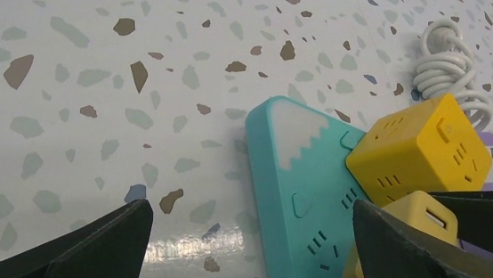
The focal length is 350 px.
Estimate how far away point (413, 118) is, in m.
0.22
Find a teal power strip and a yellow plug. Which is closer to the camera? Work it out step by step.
Teal power strip: pixel (306, 191), depth ≈ 22.0 cm
Yellow plug: pixel (425, 147), depth ≈ 19.5 cm
Comparison: 19.5 < 22.0
Closer to the camera: yellow plug
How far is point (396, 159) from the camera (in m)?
0.21
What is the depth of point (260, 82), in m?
0.29
